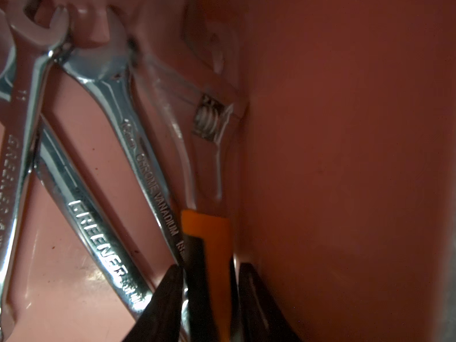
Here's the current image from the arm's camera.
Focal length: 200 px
> Give me the fingertip distance to the adjustable wrench located at (206,235).
Looks like 1.2 inches.
